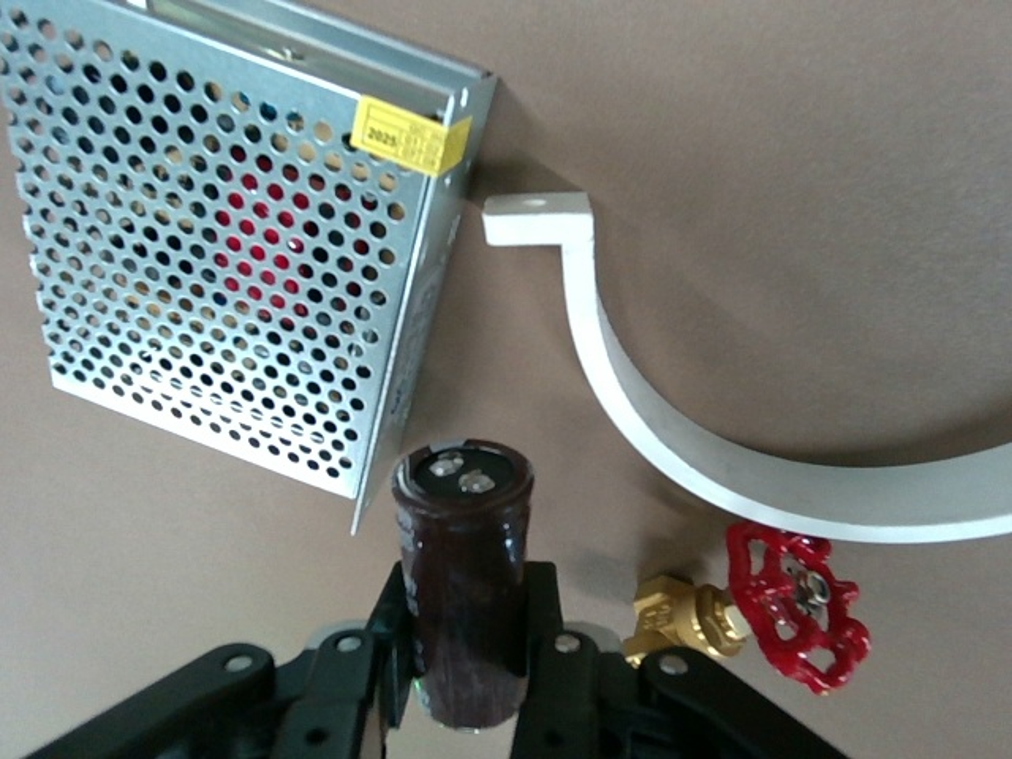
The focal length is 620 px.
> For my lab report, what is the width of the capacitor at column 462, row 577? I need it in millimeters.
25 millimeters
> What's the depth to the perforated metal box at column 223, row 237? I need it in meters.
0.141 meters
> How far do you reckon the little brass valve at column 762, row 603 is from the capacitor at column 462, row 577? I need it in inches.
3.6 inches
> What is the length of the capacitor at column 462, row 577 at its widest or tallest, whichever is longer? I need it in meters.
0.064 meters
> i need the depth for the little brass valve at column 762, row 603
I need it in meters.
0.165 meters
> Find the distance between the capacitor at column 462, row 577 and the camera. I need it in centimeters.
12.0 centimeters
